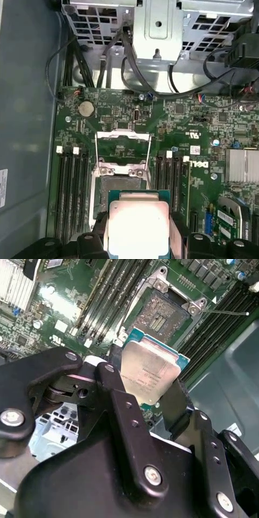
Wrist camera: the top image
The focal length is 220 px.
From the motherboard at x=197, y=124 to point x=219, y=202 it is 99 mm.
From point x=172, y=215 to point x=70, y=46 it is 259 mm.
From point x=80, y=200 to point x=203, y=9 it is 257 mm.
